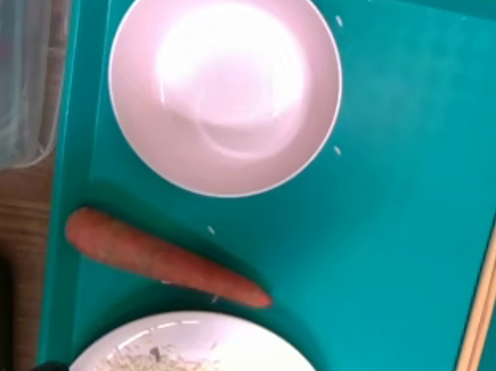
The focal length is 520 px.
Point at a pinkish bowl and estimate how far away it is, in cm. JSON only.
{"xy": [225, 64], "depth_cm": 30.7}
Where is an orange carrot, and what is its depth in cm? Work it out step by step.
Position in the image: (123, 247)
Edges: (67, 222), (256, 306)
Apparent size = sqrt((256 - 67)**2 + (306 - 222)**2) = 207 px
Actual size ~ 12.2 cm
Depth = focal length * actual size / apparent size = 520 * 12.2 / 207 = 30.6 cm
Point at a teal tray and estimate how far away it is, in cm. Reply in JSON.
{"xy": [361, 241], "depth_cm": 34.0}
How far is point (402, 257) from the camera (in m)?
0.346
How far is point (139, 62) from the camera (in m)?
0.279
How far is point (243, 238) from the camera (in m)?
0.332
